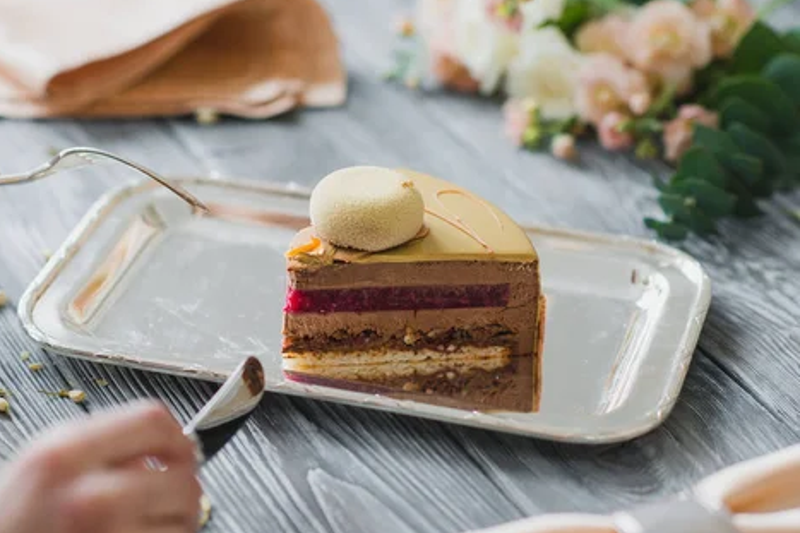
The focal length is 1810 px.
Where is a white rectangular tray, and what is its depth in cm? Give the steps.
Location: (240, 292)
Edges: (45, 271), (692, 348)
Apparent span = √((692 − 45)² + (348 − 271)²) = 652 px
Physical span ≈ 24.8 cm
Depth = focal length × physical span ÷ apparent span = 1810 × 24.8 ÷ 652 = 68.8 cm
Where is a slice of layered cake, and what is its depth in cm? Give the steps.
Location: (413, 293)
Edges: (297, 235), (537, 359)
Apparent span = √((537 − 297)² + (359 − 235)²) = 270 px
Physical span ≈ 9.9 cm
Depth = focal length × physical span ÷ apparent span = 1810 × 9.9 ÷ 270 = 66.4 cm
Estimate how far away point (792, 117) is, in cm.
76.4
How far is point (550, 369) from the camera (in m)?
0.65
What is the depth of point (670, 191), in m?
0.75
